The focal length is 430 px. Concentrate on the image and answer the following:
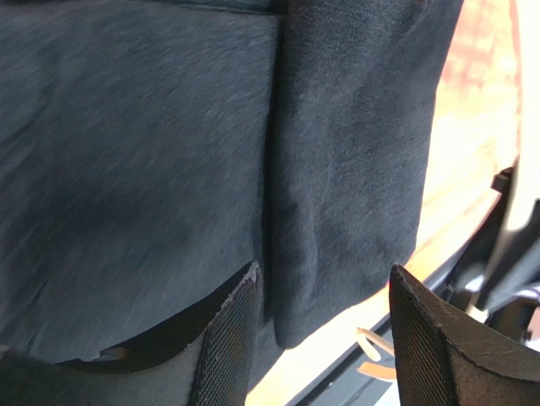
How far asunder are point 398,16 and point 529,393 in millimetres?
209

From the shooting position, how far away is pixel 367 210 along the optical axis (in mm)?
264

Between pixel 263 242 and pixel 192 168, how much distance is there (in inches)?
2.60

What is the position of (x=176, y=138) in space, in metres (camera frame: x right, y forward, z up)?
(-0.029, 0.144, 0.021)

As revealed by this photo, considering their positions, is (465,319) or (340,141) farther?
(340,141)

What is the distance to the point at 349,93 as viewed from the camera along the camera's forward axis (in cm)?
21.2

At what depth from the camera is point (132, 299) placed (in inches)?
6.19

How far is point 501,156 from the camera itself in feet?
2.171

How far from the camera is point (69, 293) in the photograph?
0.457 feet

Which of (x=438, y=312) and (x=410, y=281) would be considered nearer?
(x=438, y=312)

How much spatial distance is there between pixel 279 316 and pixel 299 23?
141 mm

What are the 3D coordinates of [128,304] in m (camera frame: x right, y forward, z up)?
(-0.049, 0.157, -0.036)

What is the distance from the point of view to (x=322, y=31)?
0.579 feet

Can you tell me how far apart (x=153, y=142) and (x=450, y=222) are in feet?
1.668

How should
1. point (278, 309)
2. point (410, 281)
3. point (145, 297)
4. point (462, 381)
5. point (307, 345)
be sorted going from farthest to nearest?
point (307, 345), point (278, 309), point (145, 297), point (410, 281), point (462, 381)

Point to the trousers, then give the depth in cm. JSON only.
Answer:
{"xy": [96, 155], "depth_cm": 12.8}

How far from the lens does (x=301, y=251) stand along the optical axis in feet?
0.703

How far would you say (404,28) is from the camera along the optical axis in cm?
22.3
